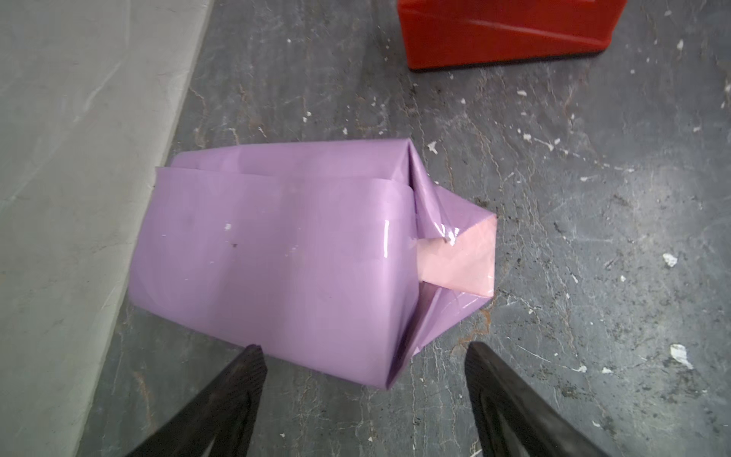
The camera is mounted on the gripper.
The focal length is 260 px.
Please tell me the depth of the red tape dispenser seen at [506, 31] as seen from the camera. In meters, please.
0.192 m
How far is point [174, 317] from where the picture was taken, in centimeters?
18.4 cm
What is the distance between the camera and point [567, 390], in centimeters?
16.4 cm
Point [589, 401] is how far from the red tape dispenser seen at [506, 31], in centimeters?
24.2 cm
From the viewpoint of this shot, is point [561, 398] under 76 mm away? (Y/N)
N
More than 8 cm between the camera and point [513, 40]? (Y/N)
Y
